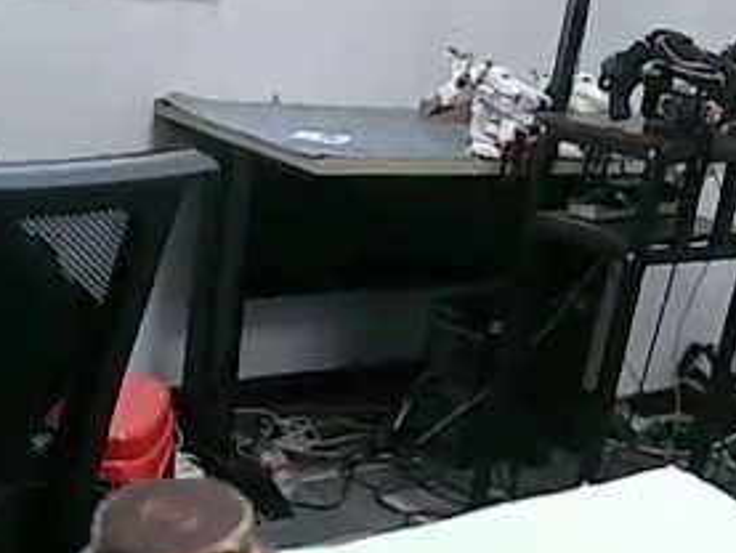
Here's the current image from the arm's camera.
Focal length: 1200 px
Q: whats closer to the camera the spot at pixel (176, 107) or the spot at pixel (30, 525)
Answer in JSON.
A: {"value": "spot at pixel (30, 525)"}
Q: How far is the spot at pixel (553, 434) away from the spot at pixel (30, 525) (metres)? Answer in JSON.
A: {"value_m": 1.82}
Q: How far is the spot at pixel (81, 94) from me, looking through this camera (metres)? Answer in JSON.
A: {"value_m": 2.11}
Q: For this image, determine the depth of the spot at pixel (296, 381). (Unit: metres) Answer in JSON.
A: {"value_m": 2.49}
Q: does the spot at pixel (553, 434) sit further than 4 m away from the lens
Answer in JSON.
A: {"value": false}
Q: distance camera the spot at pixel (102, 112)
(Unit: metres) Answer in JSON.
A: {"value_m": 2.14}
